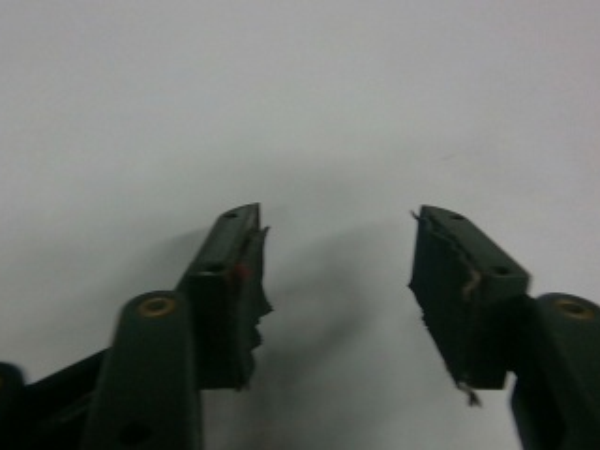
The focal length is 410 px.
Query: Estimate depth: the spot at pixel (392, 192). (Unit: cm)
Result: 14.9cm.
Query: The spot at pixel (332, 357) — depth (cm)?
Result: Close to 12.2cm.
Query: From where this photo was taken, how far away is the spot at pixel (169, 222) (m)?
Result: Approximately 0.134m.
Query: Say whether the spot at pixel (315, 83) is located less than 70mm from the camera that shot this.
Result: no
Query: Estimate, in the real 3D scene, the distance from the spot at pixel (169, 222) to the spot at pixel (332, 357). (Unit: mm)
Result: They're about 67mm apart.
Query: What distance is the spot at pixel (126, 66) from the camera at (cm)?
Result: Roughly 15.7cm from the viewpoint.
